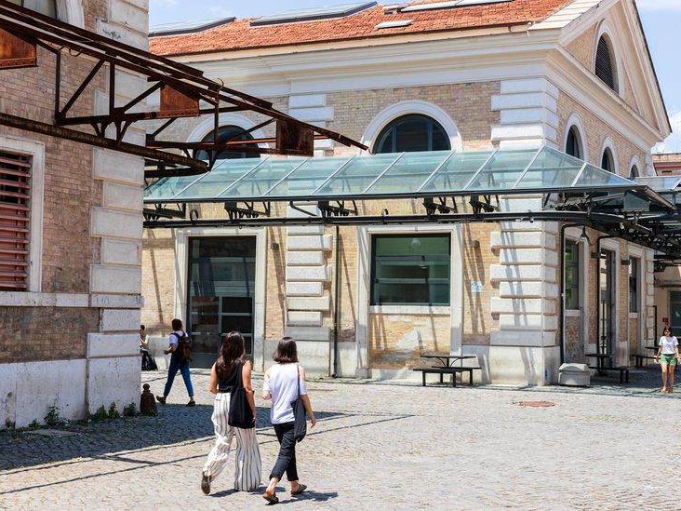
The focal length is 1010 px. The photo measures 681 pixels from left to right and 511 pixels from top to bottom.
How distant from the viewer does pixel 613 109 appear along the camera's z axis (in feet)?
94.0

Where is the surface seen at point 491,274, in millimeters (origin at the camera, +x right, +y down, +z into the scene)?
(3395, 418, 22680)

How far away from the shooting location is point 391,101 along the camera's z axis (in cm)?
2425

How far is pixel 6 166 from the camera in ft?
43.8

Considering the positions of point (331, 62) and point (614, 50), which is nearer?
point (331, 62)

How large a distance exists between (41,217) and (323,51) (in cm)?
1212

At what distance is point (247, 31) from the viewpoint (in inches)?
1126

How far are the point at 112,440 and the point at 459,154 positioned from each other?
1194cm

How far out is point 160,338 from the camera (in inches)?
1013

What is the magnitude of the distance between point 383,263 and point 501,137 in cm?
406

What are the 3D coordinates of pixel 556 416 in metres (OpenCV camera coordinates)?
(3.56, 2.65, 16.61)

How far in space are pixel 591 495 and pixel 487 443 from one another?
12.1 feet

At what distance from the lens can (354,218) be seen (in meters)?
21.8

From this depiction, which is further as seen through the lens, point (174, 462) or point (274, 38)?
point (274, 38)

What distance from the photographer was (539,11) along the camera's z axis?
2430cm

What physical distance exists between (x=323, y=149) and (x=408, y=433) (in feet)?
38.9

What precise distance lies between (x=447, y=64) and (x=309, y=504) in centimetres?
1636

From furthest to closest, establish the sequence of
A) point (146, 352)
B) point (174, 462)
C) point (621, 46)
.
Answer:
1. point (621, 46)
2. point (146, 352)
3. point (174, 462)

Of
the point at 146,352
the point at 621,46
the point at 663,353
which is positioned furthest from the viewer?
the point at 621,46

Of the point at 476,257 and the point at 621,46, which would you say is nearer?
the point at 476,257

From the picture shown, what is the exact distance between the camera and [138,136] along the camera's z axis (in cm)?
1547

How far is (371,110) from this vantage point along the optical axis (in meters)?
24.5

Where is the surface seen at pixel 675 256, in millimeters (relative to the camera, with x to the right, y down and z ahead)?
(10711, 30, 32187)
